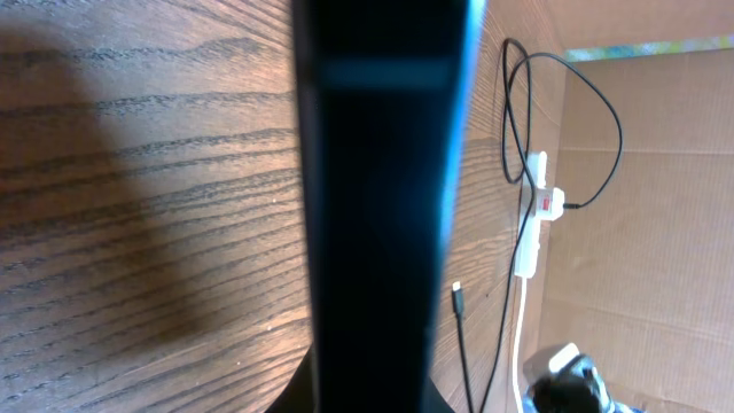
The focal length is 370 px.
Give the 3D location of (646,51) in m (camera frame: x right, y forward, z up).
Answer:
(0.607, 0.804, 0.342)

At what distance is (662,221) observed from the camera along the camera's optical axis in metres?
0.821

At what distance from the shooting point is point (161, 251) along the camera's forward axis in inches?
4.88

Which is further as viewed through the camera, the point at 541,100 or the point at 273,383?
the point at 541,100

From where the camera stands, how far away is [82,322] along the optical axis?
10.7 cm

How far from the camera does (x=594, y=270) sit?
0.895 metres

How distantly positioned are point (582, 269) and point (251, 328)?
948 mm

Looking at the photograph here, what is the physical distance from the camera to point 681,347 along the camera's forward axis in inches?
32.21

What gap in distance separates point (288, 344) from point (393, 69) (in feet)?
0.554

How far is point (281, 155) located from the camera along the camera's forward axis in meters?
0.164

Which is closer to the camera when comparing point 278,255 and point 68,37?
point 68,37

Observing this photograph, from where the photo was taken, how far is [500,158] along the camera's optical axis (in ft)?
1.540

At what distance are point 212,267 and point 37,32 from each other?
86 mm

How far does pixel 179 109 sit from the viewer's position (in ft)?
0.405

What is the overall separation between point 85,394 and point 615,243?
1.010 metres

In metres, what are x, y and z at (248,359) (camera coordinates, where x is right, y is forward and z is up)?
(-0.052, 0.161, -0.066)

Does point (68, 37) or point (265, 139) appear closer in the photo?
point (68, 37)

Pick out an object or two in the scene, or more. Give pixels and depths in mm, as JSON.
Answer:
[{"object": "cardboard wall", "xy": [642, 196], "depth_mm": 835}, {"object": "socket", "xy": [539, 212], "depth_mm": 580}, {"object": "phone", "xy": [384, 196], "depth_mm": 45}]
